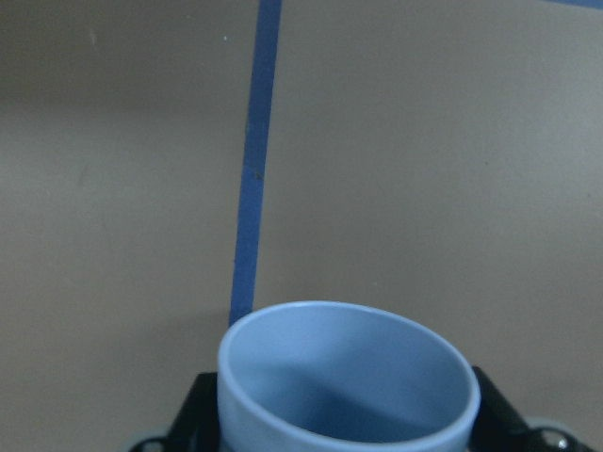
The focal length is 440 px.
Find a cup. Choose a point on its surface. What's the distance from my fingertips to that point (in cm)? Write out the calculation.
Where the fingertips would meet: pixel (335, 384), depth ≈ 16.0 cm
Cup: pixel (318, 376), depth ≈ 16.2 cm
Forward = object depth - fingertip depth = 16.2 - 16.0 = 0.2 cm
Right of the fingertips ≈ -0.6 cm
Down from the fingertips ≈ -0.3 cm
Distance = √(forward² + right² + down²) = √(0.2² + (-0.6)² + (-0.3)²) = 0.7 cm
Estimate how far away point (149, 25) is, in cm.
19.3
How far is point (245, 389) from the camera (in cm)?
14.9
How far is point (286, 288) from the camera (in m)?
0.201
